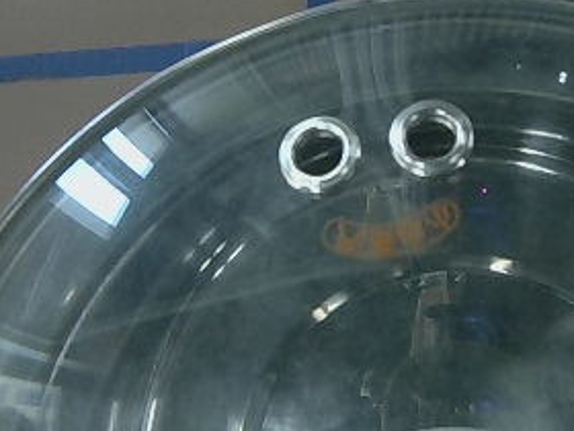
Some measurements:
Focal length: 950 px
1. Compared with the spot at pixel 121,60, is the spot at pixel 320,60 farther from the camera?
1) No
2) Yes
1)
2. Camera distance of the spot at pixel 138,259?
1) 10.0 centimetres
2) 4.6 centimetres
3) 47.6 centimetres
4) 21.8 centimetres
4)
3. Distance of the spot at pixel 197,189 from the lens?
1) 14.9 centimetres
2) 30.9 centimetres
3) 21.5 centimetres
3)
